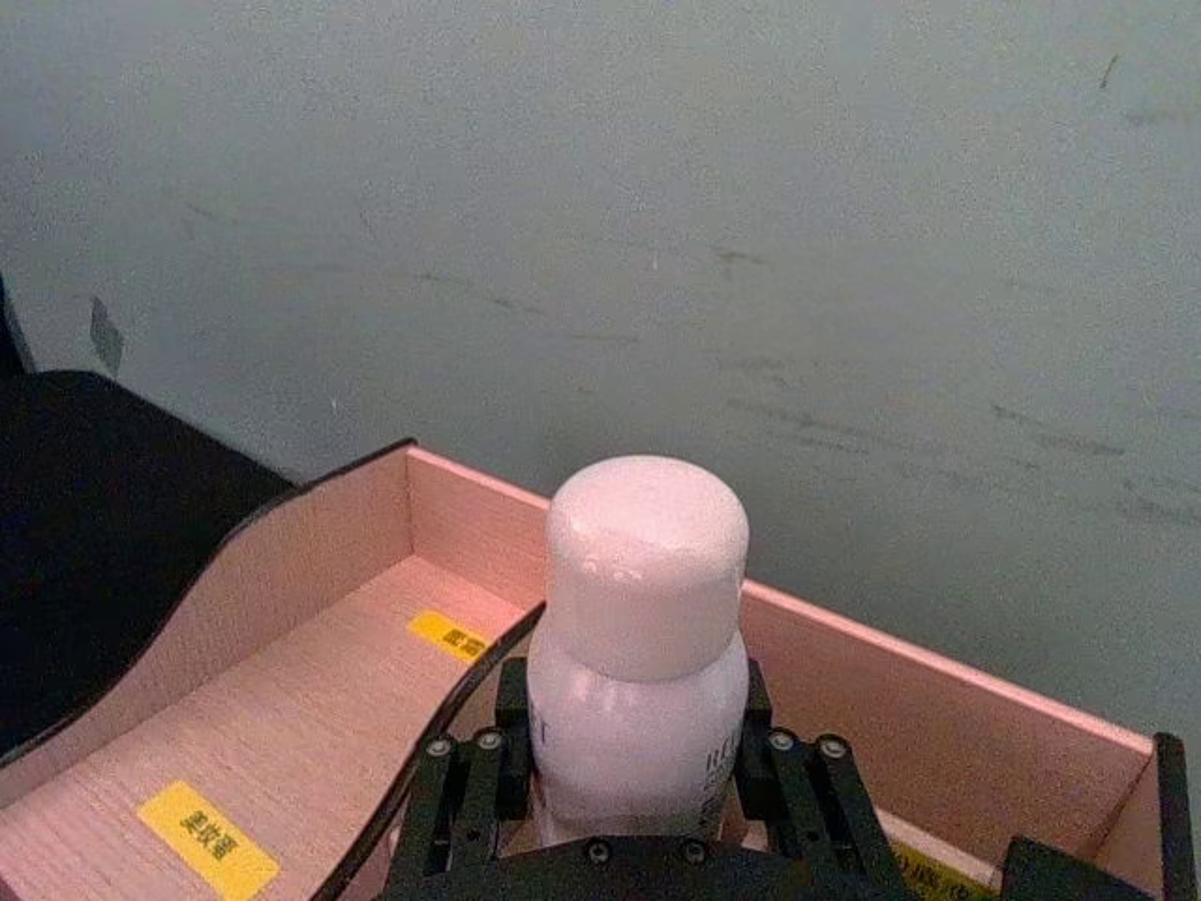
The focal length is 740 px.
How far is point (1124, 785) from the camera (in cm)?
19.0
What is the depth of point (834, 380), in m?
0.281
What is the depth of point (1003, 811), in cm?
21.3
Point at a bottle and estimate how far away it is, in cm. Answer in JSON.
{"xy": [638, 641], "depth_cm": 11.4}
